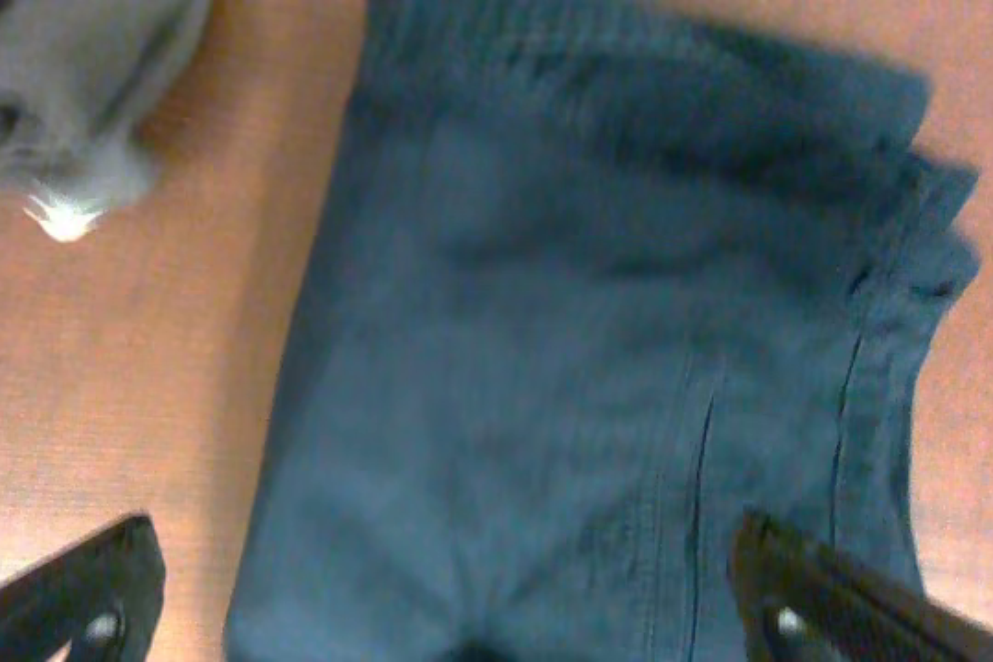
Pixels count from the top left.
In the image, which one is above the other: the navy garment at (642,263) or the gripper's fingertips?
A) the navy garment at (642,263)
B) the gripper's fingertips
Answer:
A) the navy garment at (642,263)
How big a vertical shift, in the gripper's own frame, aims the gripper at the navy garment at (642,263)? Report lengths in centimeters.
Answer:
0.2 centimetres up
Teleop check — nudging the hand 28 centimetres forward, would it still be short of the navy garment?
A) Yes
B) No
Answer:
B) No
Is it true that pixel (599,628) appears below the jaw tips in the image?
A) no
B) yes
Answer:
B) yes
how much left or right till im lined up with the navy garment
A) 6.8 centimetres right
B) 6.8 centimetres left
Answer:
A) 6.8 centimetres right
